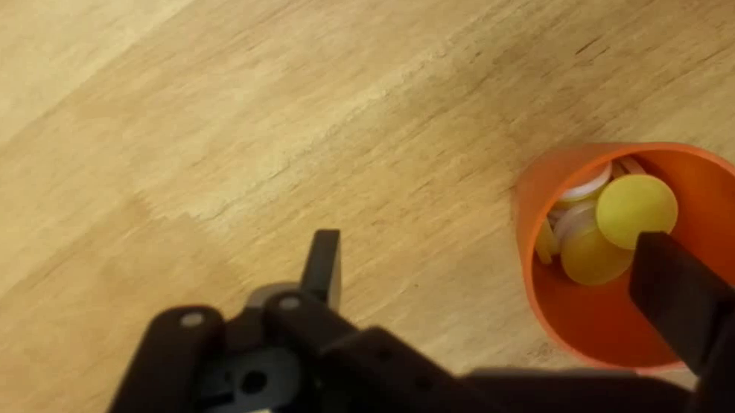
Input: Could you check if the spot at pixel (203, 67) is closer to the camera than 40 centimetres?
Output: Yes
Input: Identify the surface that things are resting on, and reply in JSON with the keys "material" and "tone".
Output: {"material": "wood", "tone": "light brown"}
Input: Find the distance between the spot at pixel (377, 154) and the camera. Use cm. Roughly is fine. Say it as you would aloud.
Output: Twenty-six centimetres
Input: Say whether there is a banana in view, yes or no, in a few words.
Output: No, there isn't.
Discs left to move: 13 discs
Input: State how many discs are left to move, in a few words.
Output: 13 discs
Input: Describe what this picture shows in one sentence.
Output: A dark robotic gripper is over a pale wooden surface, with one finger reaching into an orange cup that holds yellow and whitish discs.
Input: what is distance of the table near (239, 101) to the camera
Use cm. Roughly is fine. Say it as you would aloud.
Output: Twenty-six centimetres
